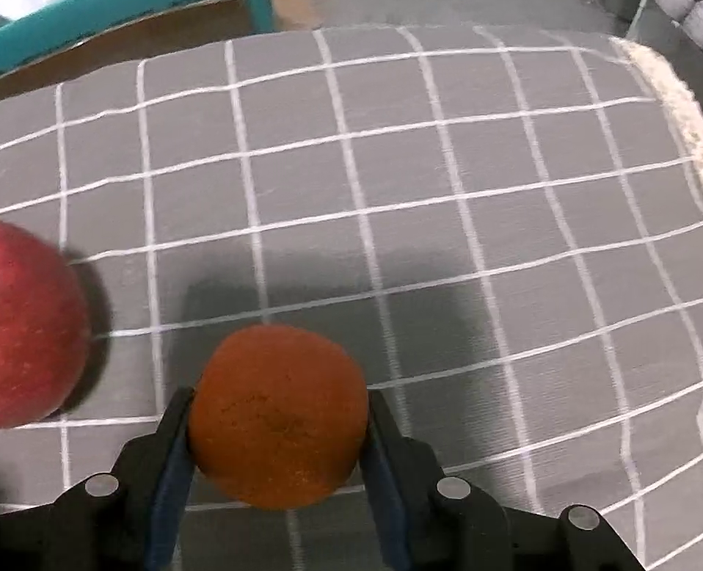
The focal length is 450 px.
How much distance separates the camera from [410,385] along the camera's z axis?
0.489ft

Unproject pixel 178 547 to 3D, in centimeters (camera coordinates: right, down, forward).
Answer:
(-5.3, 8.7, 12.3)

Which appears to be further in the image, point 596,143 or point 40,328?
point 596,143

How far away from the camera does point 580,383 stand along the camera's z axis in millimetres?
145

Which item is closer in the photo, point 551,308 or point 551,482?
point 551,482

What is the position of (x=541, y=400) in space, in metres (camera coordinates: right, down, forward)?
(0.067, 0.039, 0.145)

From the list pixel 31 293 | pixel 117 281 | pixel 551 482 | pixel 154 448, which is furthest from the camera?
pixel 117 281

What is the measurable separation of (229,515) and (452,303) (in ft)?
0.345

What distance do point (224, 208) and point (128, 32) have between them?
10.41 inches

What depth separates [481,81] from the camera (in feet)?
0.579

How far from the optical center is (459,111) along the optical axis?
0.176 meters

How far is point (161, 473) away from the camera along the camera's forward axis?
0.075m

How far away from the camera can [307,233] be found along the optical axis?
0.544 feet

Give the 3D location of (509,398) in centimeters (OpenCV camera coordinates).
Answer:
(5.6, 3.8, 14.7)

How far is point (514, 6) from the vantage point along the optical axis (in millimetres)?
869

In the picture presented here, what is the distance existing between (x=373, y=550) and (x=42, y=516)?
0.101 metres

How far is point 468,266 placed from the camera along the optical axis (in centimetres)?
16.4

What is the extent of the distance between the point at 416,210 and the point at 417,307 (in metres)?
0.038

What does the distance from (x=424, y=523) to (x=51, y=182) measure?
0.189 metres

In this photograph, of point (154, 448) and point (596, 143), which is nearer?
point (154, 448)

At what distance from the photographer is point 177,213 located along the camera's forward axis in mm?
164

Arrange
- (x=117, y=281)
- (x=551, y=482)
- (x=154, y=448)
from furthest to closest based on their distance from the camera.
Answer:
(x=117, y=281), (x=551, y=482), (x=154, y=448)

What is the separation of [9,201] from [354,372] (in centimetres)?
17.1
